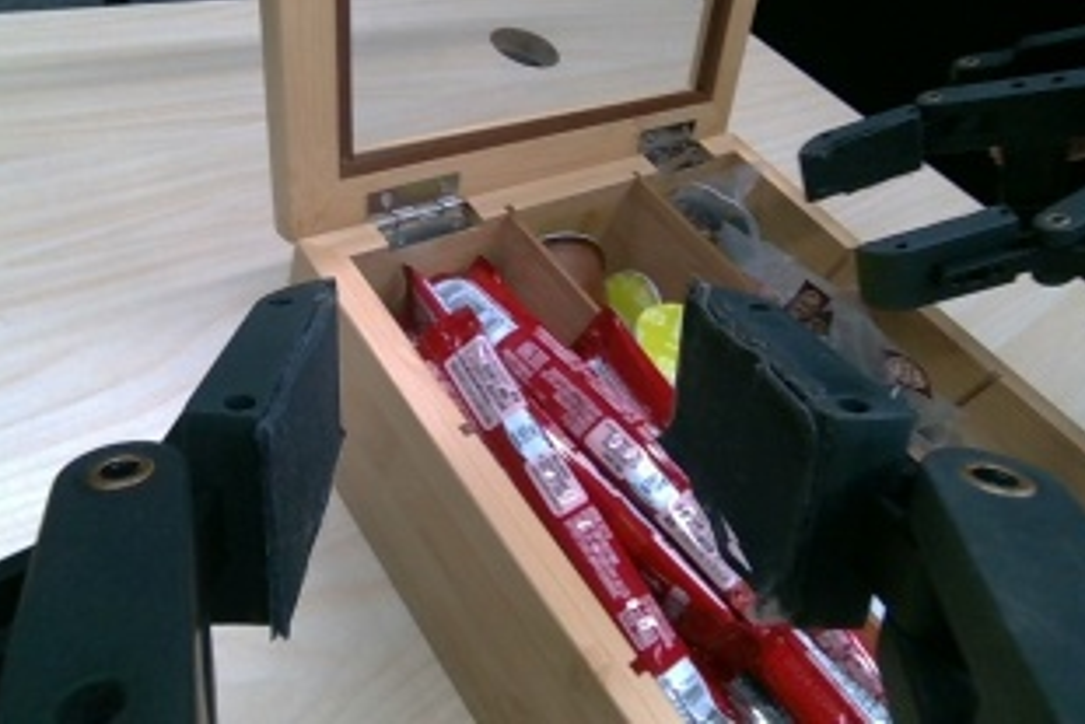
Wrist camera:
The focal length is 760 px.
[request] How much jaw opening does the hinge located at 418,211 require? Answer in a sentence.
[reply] The width across the hinge located at 418,211 works out to 0.8 inches.
